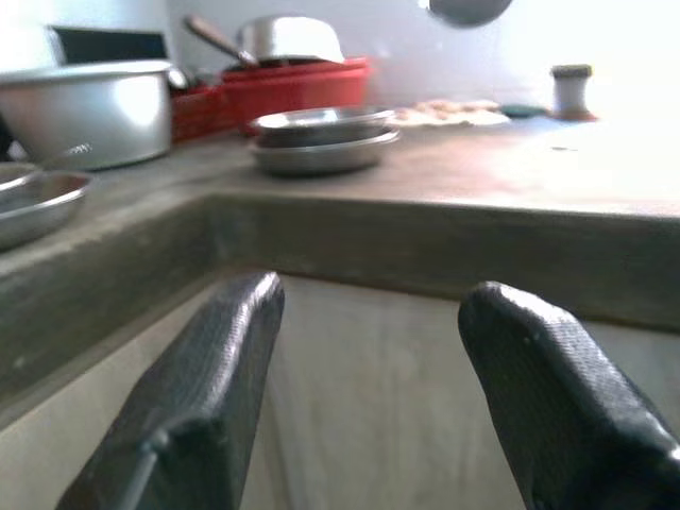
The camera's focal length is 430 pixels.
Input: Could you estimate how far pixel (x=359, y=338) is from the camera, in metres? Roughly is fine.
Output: 0.44m
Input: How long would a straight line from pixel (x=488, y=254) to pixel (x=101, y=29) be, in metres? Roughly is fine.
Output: 0.95m
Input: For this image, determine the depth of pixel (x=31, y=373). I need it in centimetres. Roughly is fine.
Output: 28cm
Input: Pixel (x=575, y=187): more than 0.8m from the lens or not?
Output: no
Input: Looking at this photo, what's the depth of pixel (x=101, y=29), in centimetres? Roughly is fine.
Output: 89cm
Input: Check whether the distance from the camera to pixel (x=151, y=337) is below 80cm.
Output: yes
